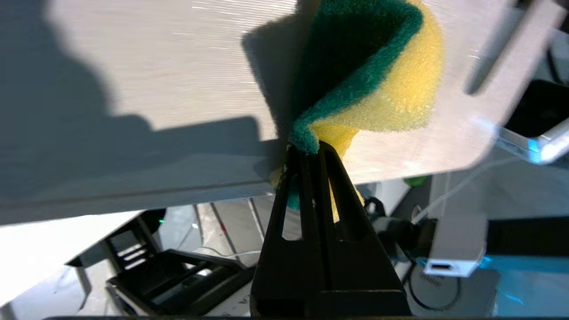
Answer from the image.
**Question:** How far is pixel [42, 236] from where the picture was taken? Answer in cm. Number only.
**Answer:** 22.3

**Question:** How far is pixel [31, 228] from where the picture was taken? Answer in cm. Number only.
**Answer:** 21.7

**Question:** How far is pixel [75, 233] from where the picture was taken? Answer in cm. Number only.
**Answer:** 23.9

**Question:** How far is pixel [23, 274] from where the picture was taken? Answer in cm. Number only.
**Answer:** 22.2

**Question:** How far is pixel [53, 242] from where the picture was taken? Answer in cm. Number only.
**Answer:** 23.0

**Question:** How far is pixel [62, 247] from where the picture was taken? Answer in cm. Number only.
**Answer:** 23.6

